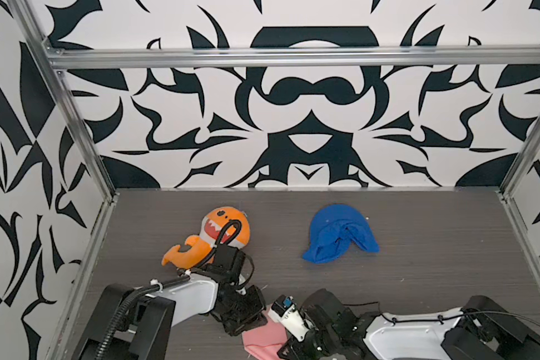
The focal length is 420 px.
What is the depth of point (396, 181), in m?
1.27
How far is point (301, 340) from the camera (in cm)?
83.0
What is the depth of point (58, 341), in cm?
99.4
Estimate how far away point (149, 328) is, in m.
0.51
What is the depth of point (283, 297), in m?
0.84
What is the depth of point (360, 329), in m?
0.71
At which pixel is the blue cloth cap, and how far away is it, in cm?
(332, 230), 107.3 cm
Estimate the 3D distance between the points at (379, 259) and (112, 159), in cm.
80.0
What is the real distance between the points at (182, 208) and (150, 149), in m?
0.20
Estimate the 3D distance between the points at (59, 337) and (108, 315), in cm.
59.5
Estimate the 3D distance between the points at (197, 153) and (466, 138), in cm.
75.2
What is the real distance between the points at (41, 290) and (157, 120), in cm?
49.8
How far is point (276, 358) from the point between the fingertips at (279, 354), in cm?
1.2
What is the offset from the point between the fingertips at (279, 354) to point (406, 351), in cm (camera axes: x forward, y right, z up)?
-28.4, 19.7, 8.5
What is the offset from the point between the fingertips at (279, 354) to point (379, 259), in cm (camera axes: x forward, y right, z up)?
19.6, 25.8, 19.2
